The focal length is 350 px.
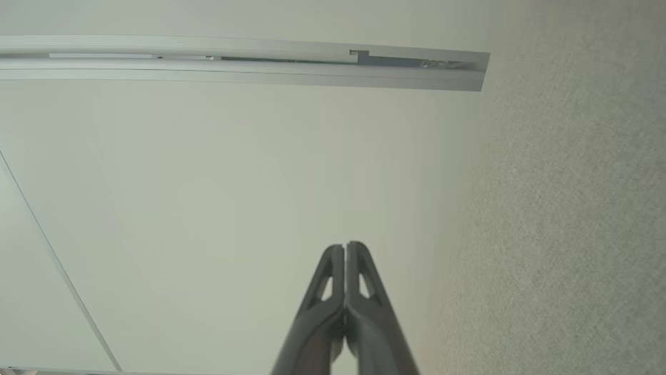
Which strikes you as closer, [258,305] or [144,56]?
[144,56]

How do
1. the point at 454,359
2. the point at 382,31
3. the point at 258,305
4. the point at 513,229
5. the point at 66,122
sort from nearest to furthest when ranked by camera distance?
the point at 513,229 → the point at 454,359 → the point at 382,31 → the point at 66,122 → the point at 258,305

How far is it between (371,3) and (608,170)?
546mm

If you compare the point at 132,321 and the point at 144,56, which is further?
the point at 132,321

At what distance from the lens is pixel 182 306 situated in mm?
1012

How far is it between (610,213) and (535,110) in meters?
0.106

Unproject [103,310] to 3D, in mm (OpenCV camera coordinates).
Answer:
(-700, 374, 1042)

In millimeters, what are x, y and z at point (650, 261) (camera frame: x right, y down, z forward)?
(140, 32, 146)

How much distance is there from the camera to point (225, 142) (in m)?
0.760

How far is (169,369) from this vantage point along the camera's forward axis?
1.147m

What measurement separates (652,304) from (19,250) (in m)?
1.295

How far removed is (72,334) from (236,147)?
94.1cm

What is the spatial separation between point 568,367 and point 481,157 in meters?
0.210

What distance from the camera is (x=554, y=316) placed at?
8.11 inches

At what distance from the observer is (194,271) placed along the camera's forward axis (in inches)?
37.22

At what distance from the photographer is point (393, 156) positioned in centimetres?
74.8

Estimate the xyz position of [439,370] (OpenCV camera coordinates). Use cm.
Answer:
(13.7, 23.6, 42.9)

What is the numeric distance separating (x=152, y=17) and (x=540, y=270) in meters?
0.724

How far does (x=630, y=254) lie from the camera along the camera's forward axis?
0.515 ft

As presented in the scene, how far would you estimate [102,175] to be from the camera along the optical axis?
32.19 inches

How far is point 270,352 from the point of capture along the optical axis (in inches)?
43.08

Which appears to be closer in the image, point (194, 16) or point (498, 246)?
point (498, 246)

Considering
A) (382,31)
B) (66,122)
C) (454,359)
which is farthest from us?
(66,122)
